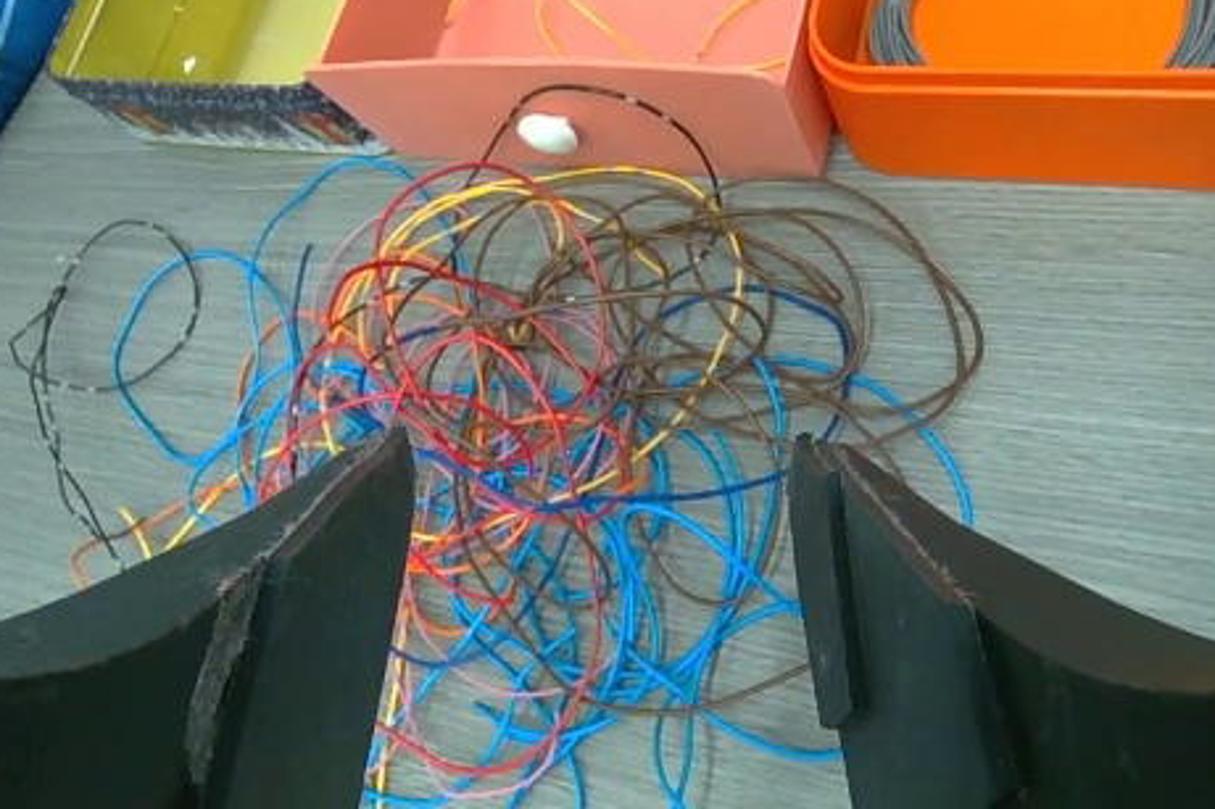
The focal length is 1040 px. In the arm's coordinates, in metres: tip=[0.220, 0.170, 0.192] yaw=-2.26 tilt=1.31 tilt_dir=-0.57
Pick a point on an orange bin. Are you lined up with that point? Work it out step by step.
Orange bin: at (1047, 27)
Going straight down, the gripper lands at: (863, 633)
Offset right in the image ≈ 0.079 m
Offset up in the image ≈ 0.188 m
Image right, in the arm's axes = (cos(yaw), sin(yaw)) = (cos(-2.26), sin(-2.26)) = (-0.636, -0.772)
Image up, in the arm's axes = (-sin(yaw), cos(yaw)) = (0.772, -0.636)
Move = offset right · image right + offset up · image up = 0.079 · (-0.636, -0.772) + 0.188 · (0.772, -0.636) = (0.095, -0.181) m
Goal = tip + move = (0.220, 0.170) + (0.095, -0.181) = (0.315, -0.011) m
Length of the move = √(0.095² + (-0.181)²) = 0.204 m
Lined up (within 0.02 m)? 0.204 ≥ 0.02, so no
